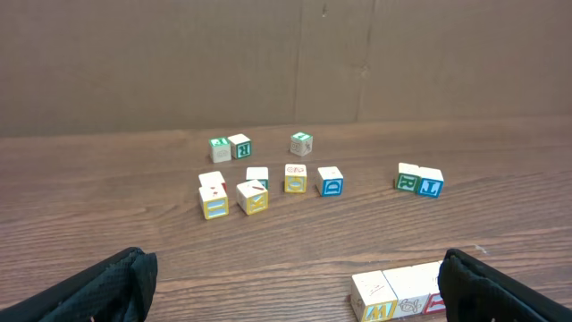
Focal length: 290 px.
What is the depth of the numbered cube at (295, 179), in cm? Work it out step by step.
Actual span ~ 4.0 cm
Edge pixels: (295, 165), (295, 192)
Span in pixels = 192 - 165 = 27 px
Depth = focal length * actual span / span in pixels = 290 * 4.0 / 27 = 43.0 cm
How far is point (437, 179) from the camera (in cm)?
41.2
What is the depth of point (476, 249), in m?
0.339
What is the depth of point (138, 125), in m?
0.601
